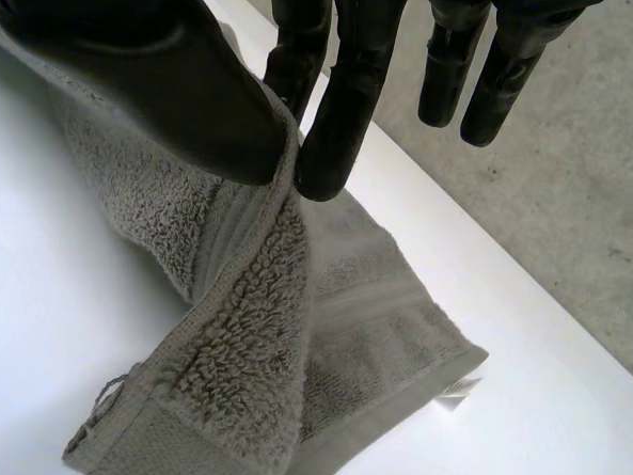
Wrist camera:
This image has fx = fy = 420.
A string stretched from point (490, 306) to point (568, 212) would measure 0.227 m.
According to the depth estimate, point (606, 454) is 0.437 m from the camera.
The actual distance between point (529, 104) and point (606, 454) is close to 0.466 m.
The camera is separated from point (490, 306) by 0.514 m.
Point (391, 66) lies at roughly 0.746 m from the camera.
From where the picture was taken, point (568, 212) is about 0.619 m away.
